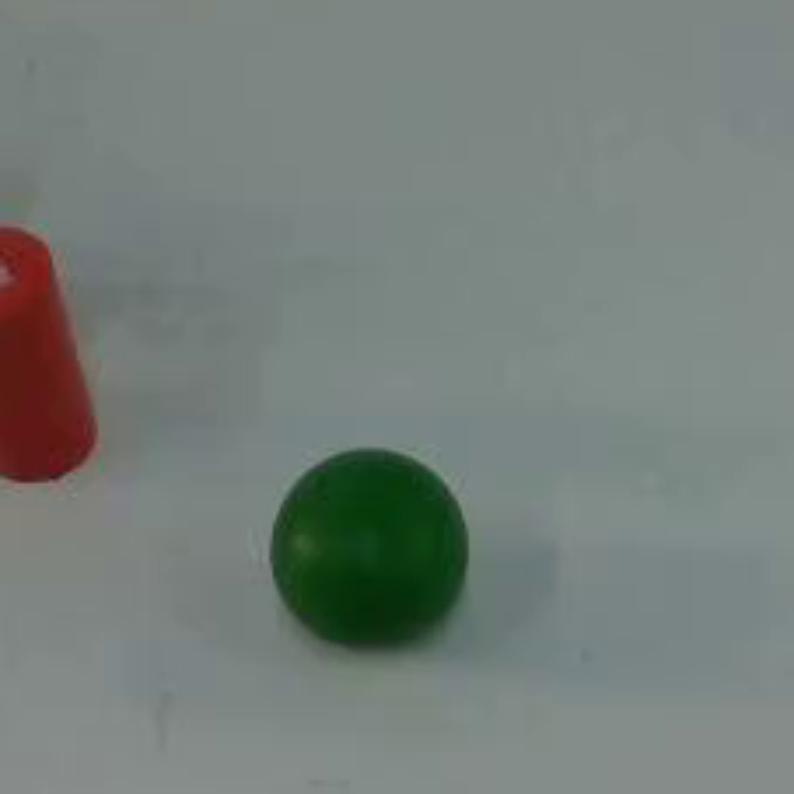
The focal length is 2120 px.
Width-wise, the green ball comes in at 43 millimeters.
